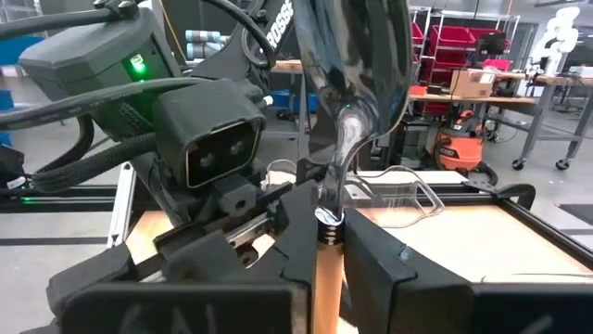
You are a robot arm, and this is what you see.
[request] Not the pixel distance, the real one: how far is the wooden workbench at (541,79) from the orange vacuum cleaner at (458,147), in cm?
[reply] About 94.7 cm apart.
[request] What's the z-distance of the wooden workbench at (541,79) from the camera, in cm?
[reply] Around 268.9 cm.
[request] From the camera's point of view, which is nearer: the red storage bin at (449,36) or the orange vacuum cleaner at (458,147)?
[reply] The orange vacuum cleaner, I think.
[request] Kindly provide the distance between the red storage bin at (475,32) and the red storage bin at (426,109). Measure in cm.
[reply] About 159.4 cm apart.
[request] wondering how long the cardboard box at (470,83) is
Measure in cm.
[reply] 37.3 cm, roughly.
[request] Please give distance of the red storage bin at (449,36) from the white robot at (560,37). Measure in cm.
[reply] 142.6 cm
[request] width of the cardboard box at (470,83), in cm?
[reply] 24.8 cm or so.
